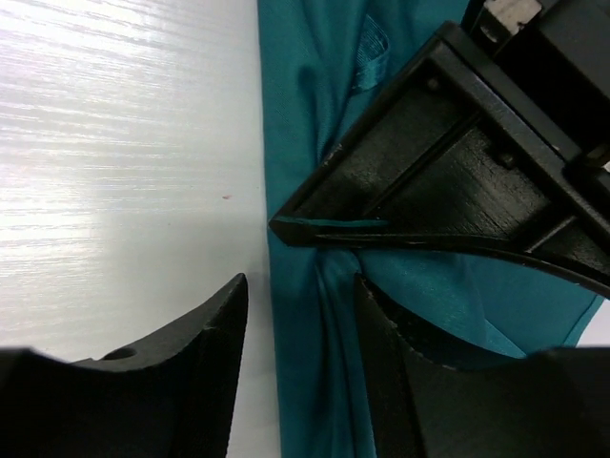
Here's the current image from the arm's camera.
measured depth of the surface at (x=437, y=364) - 6.3 cm
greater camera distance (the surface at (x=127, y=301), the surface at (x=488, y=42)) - The surface at (x=127, y=301)
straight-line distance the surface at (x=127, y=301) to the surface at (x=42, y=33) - 9.0 cm
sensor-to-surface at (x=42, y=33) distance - 11.1 cm
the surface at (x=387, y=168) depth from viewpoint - 12.0 cm
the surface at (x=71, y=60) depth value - 11.5 cm
